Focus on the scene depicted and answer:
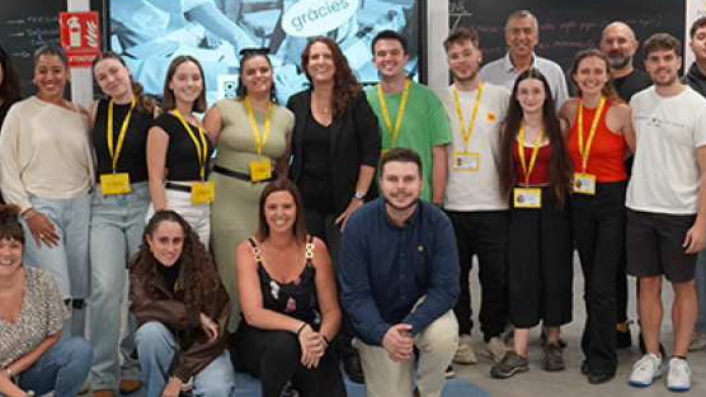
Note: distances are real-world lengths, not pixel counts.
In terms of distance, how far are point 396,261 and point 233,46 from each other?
13.2 feet

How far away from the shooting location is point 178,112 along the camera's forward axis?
13.9 ft

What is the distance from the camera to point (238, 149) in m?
4.32

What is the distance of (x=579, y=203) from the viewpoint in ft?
14.8

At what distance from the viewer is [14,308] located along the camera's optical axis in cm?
372

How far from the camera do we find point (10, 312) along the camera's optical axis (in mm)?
3706

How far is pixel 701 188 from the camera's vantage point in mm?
4171

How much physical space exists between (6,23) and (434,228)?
195 inches

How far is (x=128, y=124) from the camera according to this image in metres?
4.20

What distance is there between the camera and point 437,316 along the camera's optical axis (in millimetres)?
3924

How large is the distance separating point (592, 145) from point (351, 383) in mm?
1567

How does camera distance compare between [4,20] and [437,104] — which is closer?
[437,104]

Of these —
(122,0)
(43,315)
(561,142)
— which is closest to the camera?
(43,315)

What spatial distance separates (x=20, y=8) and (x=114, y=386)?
13.9ft

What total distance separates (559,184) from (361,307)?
1.15m

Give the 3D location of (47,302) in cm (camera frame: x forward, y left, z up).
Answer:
(377, 117, -40)

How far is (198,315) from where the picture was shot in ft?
12.8

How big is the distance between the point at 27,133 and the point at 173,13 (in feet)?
11.7

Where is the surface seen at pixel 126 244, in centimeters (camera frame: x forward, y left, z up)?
(430, 99, -20)

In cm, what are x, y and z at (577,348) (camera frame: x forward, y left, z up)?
(512, -117, -78)

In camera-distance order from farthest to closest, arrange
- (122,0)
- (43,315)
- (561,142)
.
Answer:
1. (122,0)
2. (561,142)
3. (43,315)

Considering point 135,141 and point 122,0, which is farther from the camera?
point 122,0

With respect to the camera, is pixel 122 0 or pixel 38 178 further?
pixel 122 0
